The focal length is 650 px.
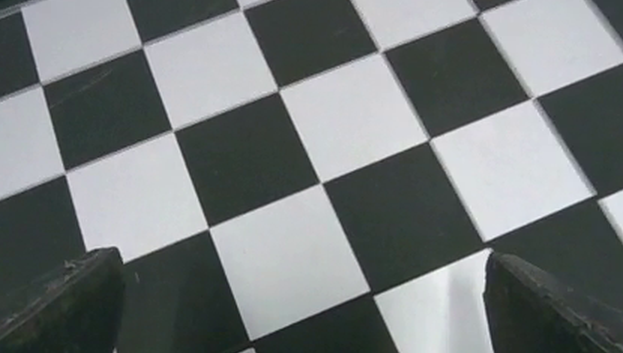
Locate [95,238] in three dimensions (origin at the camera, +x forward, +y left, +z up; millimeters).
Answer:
(193, 64, -18)

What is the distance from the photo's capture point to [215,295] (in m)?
0.182

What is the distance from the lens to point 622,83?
20.2 centimetres

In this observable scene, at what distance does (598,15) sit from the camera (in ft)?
0.699

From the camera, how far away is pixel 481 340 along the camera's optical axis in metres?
0.172

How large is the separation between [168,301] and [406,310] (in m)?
0.067

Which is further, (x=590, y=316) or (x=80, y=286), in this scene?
(x=80, y=286)

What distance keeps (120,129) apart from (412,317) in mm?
108

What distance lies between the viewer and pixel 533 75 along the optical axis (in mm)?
205

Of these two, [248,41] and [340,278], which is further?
[248,41]

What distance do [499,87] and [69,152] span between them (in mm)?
137

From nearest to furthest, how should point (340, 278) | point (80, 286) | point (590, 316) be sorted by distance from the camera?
point (590, 316) → point (80, 286) → point (340, 278)

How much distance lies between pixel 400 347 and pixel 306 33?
10.7cm

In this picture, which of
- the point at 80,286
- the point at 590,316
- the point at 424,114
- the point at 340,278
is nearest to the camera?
the point at 590,316

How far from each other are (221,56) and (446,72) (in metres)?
0.074

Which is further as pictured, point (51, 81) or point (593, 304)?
point (51, 81)

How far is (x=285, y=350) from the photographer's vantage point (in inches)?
6.87

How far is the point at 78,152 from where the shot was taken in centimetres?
20.5

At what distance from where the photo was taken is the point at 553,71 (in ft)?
0.674

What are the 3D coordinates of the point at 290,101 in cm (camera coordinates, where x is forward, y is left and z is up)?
(20.8, 0.7, 2.4)

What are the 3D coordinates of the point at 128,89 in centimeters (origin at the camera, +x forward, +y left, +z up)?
(21.4, 6.0, 2.9)

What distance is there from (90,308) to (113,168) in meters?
0.082

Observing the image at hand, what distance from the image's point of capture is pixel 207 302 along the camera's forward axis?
0.182 metres
